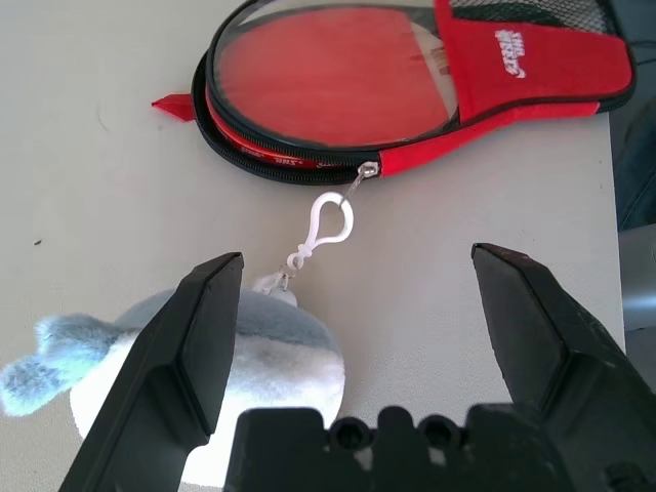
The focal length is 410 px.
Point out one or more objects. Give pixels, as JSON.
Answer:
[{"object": "plush toy", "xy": [237, 350]}]

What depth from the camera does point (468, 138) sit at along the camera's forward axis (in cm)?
25.1

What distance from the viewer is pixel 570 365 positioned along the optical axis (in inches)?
2.92

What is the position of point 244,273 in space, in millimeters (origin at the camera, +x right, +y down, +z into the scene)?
(-45, 13, 216)

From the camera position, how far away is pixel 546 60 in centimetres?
26.7

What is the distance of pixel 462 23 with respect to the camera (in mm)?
284

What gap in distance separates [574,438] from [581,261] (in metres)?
0.175

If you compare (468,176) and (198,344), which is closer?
(198,344)

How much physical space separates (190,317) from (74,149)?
0.231 m

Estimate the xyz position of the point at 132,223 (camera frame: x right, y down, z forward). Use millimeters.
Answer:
(-112, -14, 230)

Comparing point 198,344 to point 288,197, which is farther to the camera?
point 288,197

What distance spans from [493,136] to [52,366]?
0.268 meters

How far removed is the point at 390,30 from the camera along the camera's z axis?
1.032ft

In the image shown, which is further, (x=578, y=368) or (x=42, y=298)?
(x=42, y=298)

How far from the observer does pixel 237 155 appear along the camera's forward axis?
24.9cm

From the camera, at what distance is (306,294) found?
210 mm

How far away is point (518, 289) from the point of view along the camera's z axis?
0.095 m
